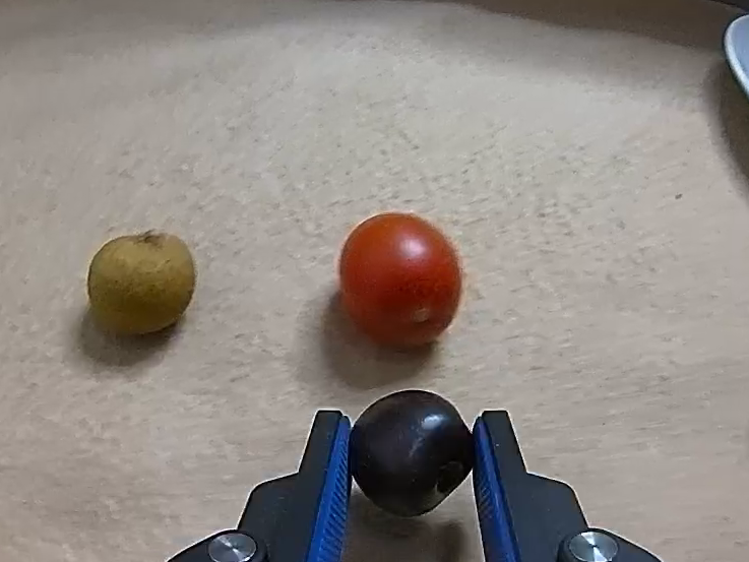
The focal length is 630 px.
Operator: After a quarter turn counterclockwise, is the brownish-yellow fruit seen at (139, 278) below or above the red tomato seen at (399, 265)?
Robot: below
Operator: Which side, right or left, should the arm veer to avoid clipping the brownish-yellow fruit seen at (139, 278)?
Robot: right
